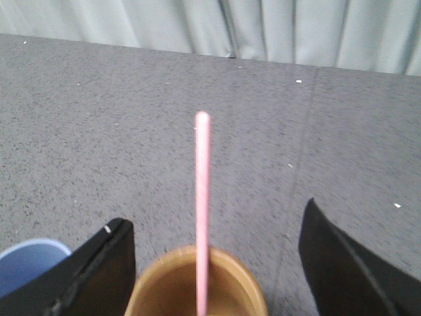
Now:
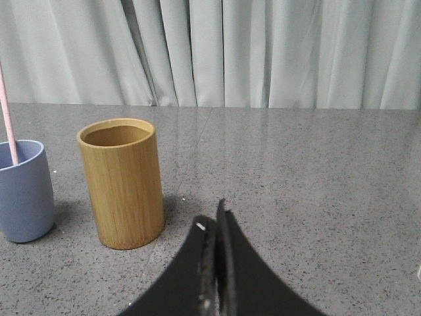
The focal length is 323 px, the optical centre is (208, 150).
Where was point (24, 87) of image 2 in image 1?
[70, 22]
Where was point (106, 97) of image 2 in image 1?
[169, 42]
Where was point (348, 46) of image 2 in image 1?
out of view
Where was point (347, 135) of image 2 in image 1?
out of view
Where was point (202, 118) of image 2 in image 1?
[303, 93]
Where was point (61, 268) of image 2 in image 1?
out of view
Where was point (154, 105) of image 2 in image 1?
[233, 57]
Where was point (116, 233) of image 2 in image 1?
out of view
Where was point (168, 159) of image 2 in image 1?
[256, 191]
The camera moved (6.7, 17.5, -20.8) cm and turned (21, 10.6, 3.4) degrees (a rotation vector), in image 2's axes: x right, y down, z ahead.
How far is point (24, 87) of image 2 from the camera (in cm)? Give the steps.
In image 1: (70, 22)
Lens distortion: small
Corrected for the turn = (70, 22) rotated by (-21, -10.6, -3.4) degrees = (1, 151)
Disparity in y = 151 - 87 = 64 px
Pixels from centre = 151 - 150 = 1 px
Depth = (focal length * move down - pixels from centre * move ahead) / disparity = (323 * 17.5 - 1 * (-20.8)) / 64 = (5652.5 - (-20.8)) / 64 = 5673.3 / 64 = 88.6 cm
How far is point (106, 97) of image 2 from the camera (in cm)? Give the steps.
In image 1: (169, 42)
Lens distortion: small
Corrected for the turn = (169, 42) rotated by (-21, -10.6, -3.4) degrees = (106, 167)
Disparity in y = 167 - 97 = 70 px
Pixels from centre = 167 - 150 = 17 px
Depth = (focal length * move down - pixels from centre * move ahead) / disparity = (323 * 17.5 - 17 * (-20.8)) / 70 = (5652.5 - (-353.6)) / 70 = 6006.1 / 70 = 85.8 cm
